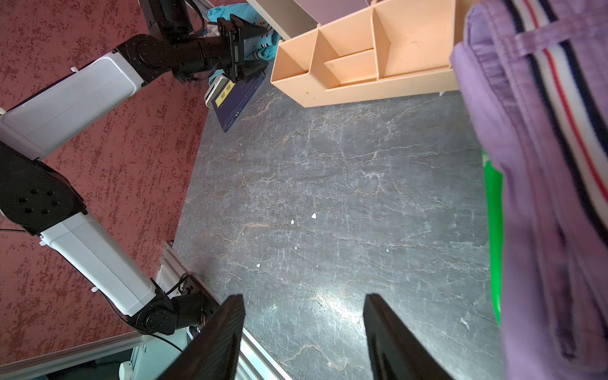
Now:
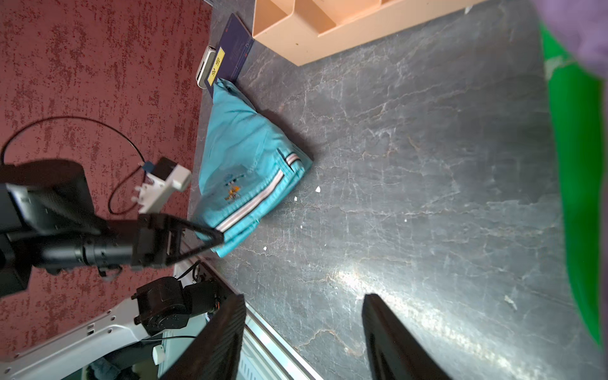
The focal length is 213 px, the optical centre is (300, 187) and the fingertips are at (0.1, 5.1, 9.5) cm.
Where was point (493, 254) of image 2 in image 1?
[453, 284]
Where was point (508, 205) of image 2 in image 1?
[465, 245]
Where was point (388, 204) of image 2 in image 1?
[374, 235]
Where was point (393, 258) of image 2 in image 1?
[375, 282]
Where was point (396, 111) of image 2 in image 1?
[384, 160]
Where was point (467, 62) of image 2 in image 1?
[439, 132]
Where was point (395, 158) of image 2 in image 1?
[382, 198]
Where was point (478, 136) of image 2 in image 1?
[445, 189]
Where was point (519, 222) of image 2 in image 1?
[472, 259]
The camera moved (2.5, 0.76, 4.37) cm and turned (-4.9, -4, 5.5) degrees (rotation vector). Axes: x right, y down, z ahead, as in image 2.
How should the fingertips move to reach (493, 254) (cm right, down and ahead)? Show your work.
Same point in image 1: (453, 284)
Lens distortion: small
With the camera's turn undone = (453, 284) rotated by (4.9, 4, -5.5) degrees = (479, 252)
Parallax in x = 479 - 493 = -14 px
Pixels from centre = 479 - 300 = 179 px
Depth = (focal length × move right - pixels from centre × move ahead) / parallax = (213 × 2.5 - 179 × 4.37) / (-14) = (532.5 - 782.23) / (-14) = -249.73 / (-14) = 17.8 cm
Right of the camera ≈ 16.2 cm
Down from the camera ≈ 5.3 cm
Offset = (right, down, depth) - fingertips = (16.2, 5.3, 17.8) - (0.1, 5.1, 9.5) = (16.1, 0.2, 8.3) cm
Between the fingers? no
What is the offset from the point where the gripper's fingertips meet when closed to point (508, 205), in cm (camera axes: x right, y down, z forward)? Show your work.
Same point in image 1: (465, 245)
Lens distortion: small
With the camera's turn undone = (465, 245) rotated by (4.9, 4, -5.5) degrees = (491, 211)
Parallax in x = 491 - 508 = -17 px
Pixels from centre = 491 - 300 = 191 px
Depth = (focal length × move right - pixels from centre × move ahead) / parallax = (213 × 2.5 - 191 × 4.37) / (-17) = (532.5 - 834.67) / (-17) = -302.17 / (-17) = 17.8 cm
Right of the camera = (x - centre x) × depth / focal length = (508 - 300) × 17.8 / 213 = 17.4 cm
Down from the camera = (y - centre y) × depth / focal length = (205 - 187) × 17.8 / 213 = 1.5 cm
Offset = (right, down, depth) - fingertips = (17.4, 1.5, 17.8) - (0.1, 5.1, 9.5) = (17.3, -3.6, 8.3) cm
Between the fingers? no
